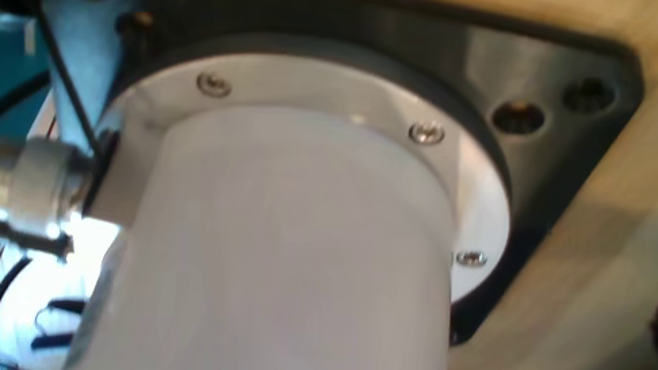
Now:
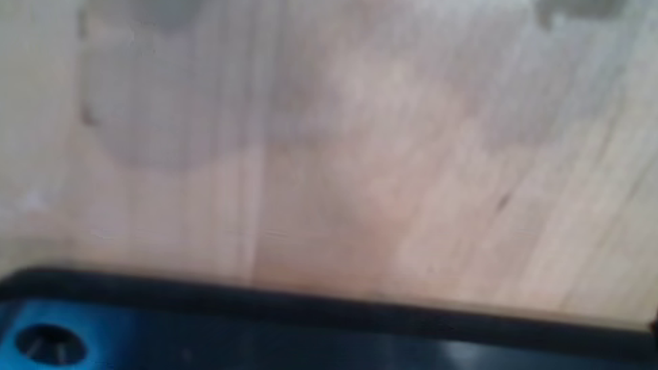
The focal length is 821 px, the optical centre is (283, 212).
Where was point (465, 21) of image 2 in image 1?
out of view
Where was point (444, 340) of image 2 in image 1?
[363, 3]
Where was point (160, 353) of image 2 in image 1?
out of view
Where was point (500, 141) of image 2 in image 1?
out of view
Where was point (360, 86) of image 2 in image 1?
out of view
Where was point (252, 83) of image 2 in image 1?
out of view
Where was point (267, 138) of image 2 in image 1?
out of view
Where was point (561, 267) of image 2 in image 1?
out of view
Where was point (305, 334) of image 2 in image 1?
out of view
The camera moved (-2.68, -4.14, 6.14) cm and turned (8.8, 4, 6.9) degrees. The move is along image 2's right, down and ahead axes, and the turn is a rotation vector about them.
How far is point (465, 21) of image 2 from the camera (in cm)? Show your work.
Match in image 1: out of view, so can't triangulate
Estimated depth ≈ 10.2 cm
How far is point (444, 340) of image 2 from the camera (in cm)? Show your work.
Match in image 1: (363, 3)
Lens distortion: small
Corrected for the turn = (363, 3) rotated by (-8.8, -4, -6.9) degrees = (287, 129)
Shift in y = 129 - 340 = -211 px
Pixels from centre = 129 - 212 = -83 px
Depth = (focal length * move down - pixels from centre * move ahead) / shift = (821 * (-4.14) - (-83) * 6.14) / (-211) = (-3398.94 - (-509.62)) / (-211) = -2889.32 / (-211) = 13.7 cm
